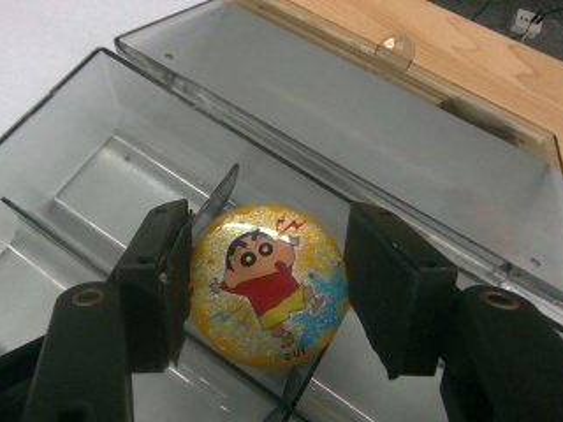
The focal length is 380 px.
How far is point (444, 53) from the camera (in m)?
0.230
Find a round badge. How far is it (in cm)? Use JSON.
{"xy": [268, 268], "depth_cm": 8.8}
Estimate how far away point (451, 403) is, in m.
0.063
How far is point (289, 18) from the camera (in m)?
0.209
